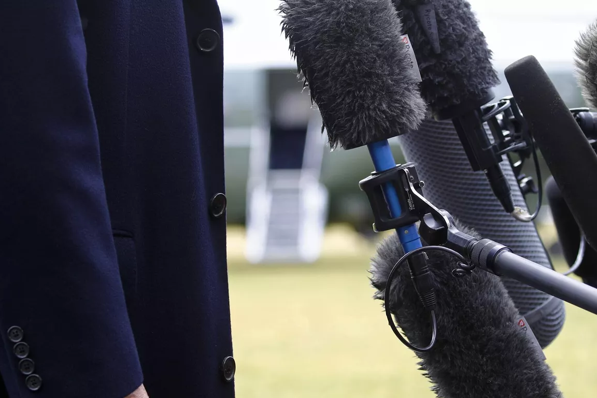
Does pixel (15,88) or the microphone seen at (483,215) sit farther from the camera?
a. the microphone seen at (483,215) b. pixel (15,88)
a. the microphone seen at (483,215)
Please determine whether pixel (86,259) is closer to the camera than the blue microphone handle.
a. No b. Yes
b. Yes
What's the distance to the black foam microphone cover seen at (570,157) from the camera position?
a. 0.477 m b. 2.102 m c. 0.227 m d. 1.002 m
d. 1.002 m
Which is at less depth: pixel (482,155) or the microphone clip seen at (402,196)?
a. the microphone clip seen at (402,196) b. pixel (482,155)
a. the microphone clip seen at (402,196)
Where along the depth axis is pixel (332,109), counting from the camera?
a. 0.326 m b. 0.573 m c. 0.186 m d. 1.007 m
d. 1.007 m
